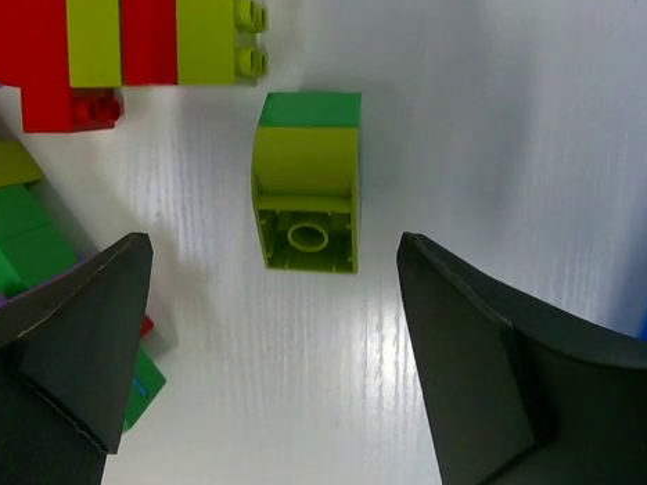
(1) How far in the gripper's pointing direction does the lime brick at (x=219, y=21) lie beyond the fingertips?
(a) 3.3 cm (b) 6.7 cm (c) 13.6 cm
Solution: b
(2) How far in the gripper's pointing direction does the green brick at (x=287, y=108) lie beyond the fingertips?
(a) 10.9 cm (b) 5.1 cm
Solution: b
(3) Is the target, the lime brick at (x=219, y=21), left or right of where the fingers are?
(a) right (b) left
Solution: b
